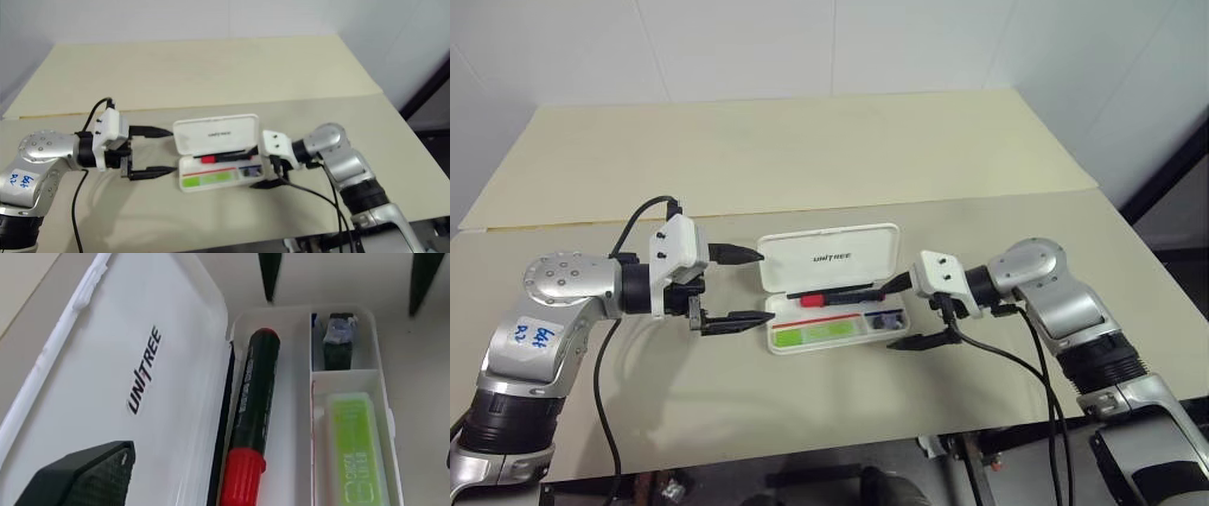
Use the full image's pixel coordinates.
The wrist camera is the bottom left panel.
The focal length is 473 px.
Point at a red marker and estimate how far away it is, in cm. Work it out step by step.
Pixel: (249, 421)
Opposite edges: (234, 422), (267, 430)
Apparent size = sqrt((267 - 234)**2 + (430 - 422)**2) = 34 px
Actual size ~ 1.7 cm
Depth = focal length * actual size / apparent size = 473 * 1.7 / 34 = 23.7 cm
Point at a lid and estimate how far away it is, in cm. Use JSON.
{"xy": [109, 391], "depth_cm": 17.6}
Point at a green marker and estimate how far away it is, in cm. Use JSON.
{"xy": [360, 490], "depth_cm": 20.7}
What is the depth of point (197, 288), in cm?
26.5
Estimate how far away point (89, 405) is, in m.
0.164
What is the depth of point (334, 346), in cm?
26.3
